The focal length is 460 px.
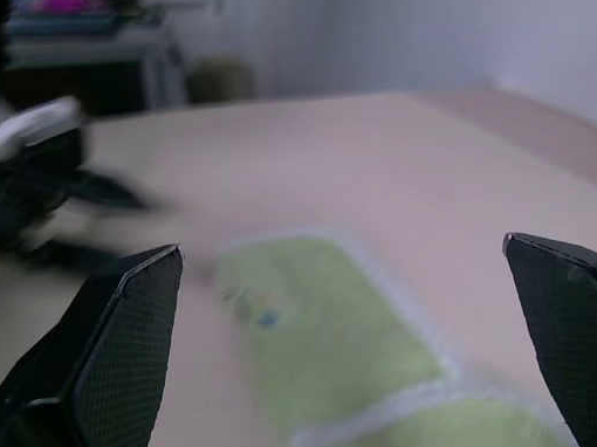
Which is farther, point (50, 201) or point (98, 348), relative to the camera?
point (50, 201)

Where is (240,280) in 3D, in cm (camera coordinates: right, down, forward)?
(-4.0, 4.0, 32.4)

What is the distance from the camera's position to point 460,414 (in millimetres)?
232

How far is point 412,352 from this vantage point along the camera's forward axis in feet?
0.879

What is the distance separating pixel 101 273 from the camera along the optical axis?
0.076 m

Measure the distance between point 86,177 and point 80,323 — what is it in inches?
9.64

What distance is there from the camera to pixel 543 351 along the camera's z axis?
8.5 centimetres

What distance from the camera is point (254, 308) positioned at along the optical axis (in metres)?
0.300

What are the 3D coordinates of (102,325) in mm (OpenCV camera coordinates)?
(-27, 14, 64)

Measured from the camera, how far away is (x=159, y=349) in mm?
83

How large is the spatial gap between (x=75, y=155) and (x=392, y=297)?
0.225 m

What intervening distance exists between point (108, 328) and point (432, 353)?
0.236 meters

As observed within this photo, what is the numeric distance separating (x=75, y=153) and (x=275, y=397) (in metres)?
0.193

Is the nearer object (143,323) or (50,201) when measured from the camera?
(143,323)

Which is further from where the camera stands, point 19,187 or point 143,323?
point 19,187

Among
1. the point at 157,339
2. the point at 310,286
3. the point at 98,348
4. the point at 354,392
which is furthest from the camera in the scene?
the point at 310,286

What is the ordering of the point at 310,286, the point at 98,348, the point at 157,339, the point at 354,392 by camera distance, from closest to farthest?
the point at 98,348 < the point at 157,339 < the point at 354,392 < the point at 310,286

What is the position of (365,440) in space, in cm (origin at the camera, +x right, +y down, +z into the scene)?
(3.2, 10.5, 21.9)

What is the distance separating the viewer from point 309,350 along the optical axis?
269 mm

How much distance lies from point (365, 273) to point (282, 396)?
0.120 meters

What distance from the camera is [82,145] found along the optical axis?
29.7 cm

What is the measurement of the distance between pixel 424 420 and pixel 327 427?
0.161 ft

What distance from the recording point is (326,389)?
0.808 ft
